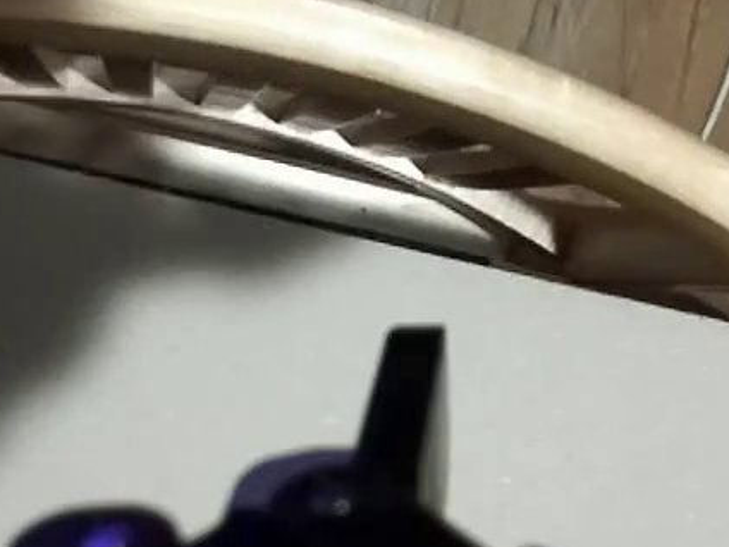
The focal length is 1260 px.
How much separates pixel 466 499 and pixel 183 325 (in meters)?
0.123

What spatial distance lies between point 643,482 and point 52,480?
0.714 ft

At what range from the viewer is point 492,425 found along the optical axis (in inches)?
18.79

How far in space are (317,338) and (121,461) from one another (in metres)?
0.079

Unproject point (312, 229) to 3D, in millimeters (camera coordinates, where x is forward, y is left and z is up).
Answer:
(465, 18, 16)

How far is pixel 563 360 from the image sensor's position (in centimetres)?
48.2

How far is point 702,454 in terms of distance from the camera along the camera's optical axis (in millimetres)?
494

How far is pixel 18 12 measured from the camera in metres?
0.405

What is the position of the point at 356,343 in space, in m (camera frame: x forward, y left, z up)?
(0.468, 0.002, -0.025)

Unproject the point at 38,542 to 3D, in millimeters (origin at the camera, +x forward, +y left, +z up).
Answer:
(113, 27, -23)

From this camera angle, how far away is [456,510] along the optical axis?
47.5 cm

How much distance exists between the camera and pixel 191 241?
1.503 ft

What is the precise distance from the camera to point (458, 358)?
47.4cm

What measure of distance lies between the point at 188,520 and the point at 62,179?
12.6cm

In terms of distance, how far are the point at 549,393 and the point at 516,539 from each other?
5.7 centimetres

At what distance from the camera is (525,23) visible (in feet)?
4.404

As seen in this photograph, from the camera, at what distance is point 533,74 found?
1.420ft
